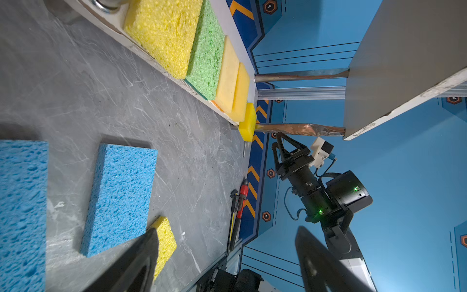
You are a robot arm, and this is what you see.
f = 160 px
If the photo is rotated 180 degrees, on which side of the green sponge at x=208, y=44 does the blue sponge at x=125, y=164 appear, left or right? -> Right
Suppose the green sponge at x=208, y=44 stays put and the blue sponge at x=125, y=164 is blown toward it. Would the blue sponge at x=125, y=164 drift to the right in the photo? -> Yes
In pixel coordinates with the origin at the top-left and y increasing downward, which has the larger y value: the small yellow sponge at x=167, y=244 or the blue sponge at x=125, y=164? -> The small yellow sponge
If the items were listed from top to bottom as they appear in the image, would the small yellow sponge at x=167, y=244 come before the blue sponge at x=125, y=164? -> No
